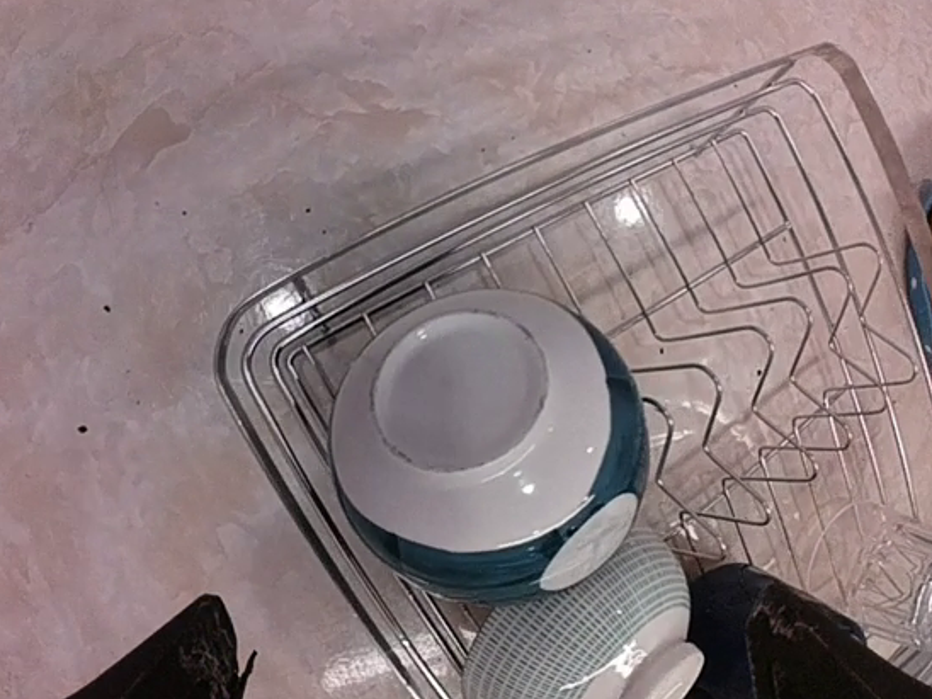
Would the centre of the photo get closer to the dish rack @ (721,228) if the dish rack @ (721,228) were nudged slightly rightward?
No
Which side edge of the image, left or right, would the dish rack @ (721,228) reach if pushed sideways along the longest route out?
Left
